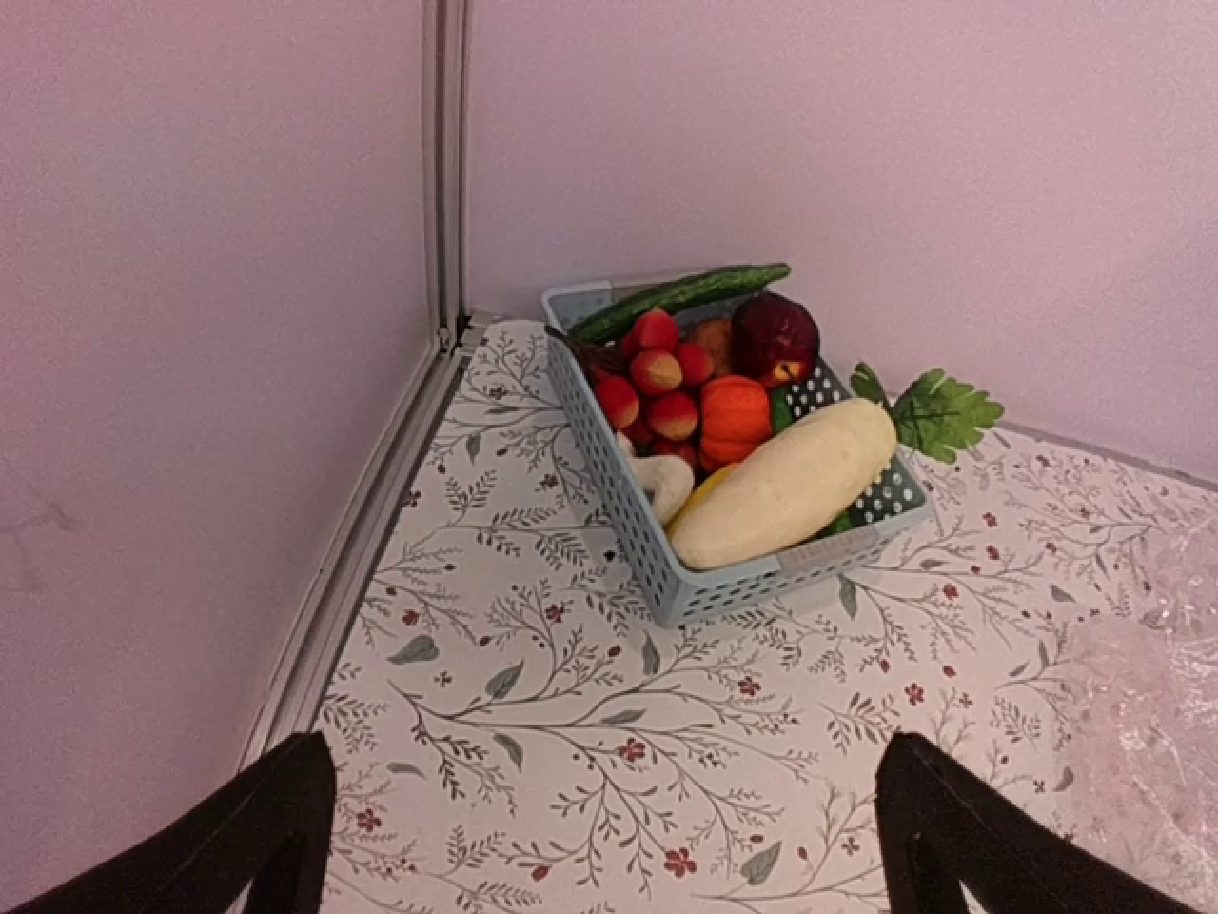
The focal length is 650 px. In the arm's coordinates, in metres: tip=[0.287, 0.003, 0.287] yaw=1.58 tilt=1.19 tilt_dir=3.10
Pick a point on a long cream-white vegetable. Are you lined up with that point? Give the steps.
Long cream-white vegetable: at (785, 482)
Where the gripper would land if lowered vertically: (538, 888)
Gap right in the image ≈ 0.132 m
Gap up in the image ≈ 0.217 m
Image right, in the arm's axes = (cos(yaw), sin(yaw)) = (cos(1.58), sin(1.58)) = (-0.009, 1.000)
Image up, in the arm's axes = (-sin(yaw), cos(yaw)) = (-1.000, -0.009)
Move = gap right × image right + gap up × image up = 0.132 × (-0.009, 1.000) + 0.217 × (-1.000, -0.009) = (-0.218, 0.130) m
Goal = tip + move = (0.287, 0.003) + (-0.218, 0.130) = (0.069, 0.133) m
Distance to move = √((-0.218)² + 0.130²) = 0.254 m
Lined up (within 0.02 m)? 0.254 ≥ 0.02, so no
